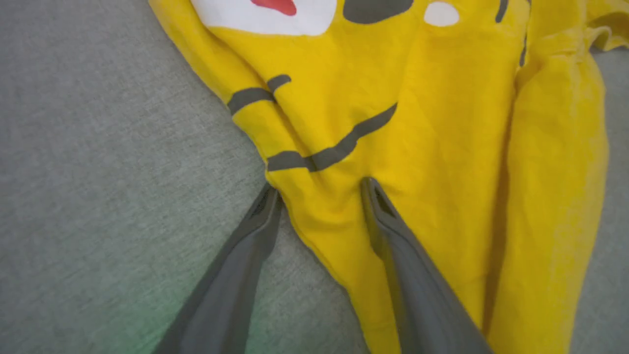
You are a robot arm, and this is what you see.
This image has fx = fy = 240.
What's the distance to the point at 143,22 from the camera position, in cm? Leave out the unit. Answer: 10.0
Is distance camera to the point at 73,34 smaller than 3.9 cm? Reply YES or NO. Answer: NO.
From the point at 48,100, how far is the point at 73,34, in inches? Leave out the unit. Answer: 1.1
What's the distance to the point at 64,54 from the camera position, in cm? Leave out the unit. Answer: 8.8
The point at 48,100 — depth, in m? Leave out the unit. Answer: 0.084
